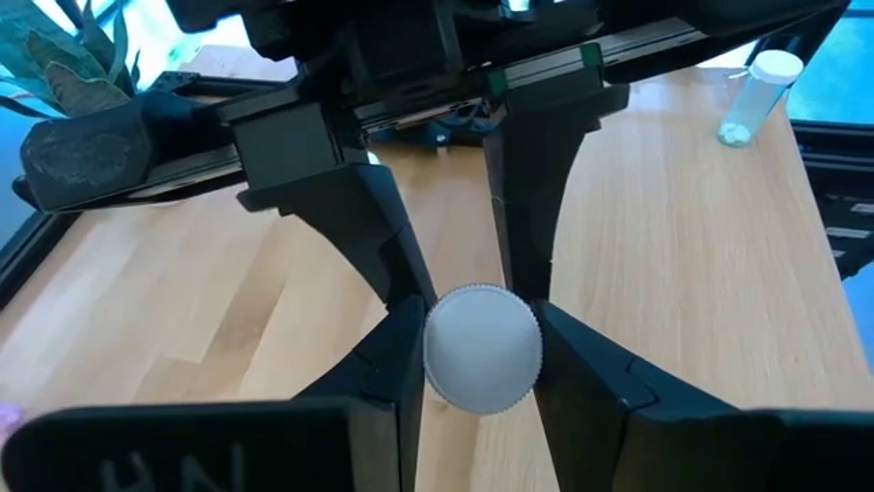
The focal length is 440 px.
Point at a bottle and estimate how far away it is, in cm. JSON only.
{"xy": [774, 69], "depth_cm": 27.4}
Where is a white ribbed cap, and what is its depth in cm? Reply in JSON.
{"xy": [484, 342], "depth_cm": 9.7}
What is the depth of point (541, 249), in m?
0.120
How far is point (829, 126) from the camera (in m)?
0.497
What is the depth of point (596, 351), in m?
0.078
